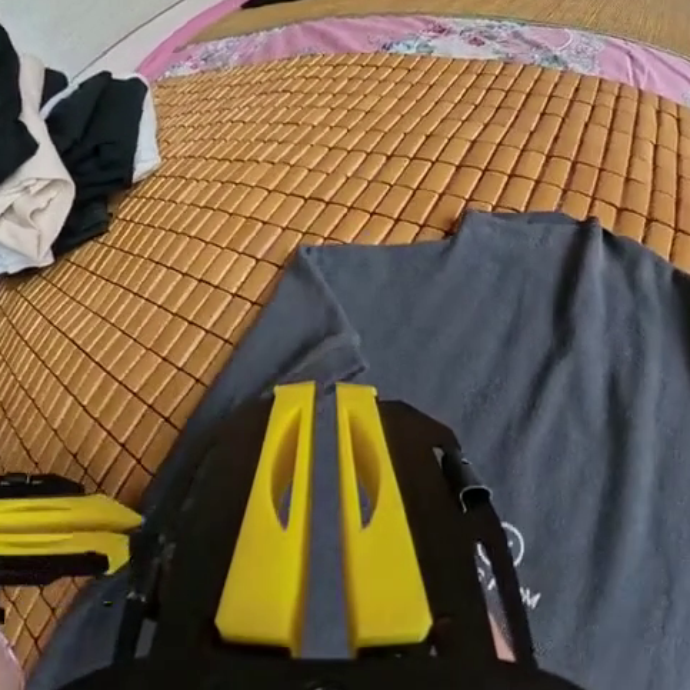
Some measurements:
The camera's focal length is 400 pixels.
how far away is point [370, 319] from point [542, 70]
(Unit: cm) A rough figure will do. Around 40 centimetres.
Assess if point [566, 165] is at a larger distance from the camera than point [542, 70]. No
in the picture how much farther away point [370, 319] is than point [653, 383]
(Unit: cm) A rough figure will do. Approximately 8 centimetres.
